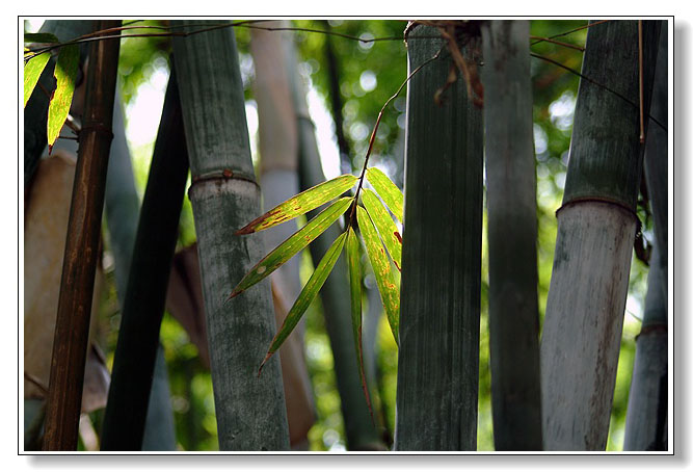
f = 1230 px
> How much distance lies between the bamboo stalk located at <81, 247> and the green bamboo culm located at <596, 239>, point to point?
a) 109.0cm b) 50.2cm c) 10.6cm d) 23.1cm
b
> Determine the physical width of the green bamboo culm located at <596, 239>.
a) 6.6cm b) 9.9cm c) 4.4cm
a
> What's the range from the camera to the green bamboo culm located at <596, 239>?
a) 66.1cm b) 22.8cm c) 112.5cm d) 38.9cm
c
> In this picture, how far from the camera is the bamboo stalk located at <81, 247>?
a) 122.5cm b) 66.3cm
a
